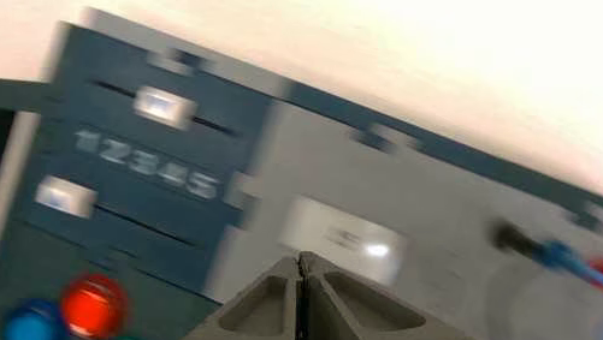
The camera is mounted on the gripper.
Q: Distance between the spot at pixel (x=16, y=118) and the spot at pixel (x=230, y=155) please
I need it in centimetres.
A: 12.2 centimetres
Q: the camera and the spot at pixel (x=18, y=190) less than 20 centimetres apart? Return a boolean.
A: False
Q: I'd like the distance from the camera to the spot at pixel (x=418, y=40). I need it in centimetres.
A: 32.2 centimetres
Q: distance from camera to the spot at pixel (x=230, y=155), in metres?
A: 0.237 metres
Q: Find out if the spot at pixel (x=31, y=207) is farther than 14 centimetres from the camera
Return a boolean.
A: True
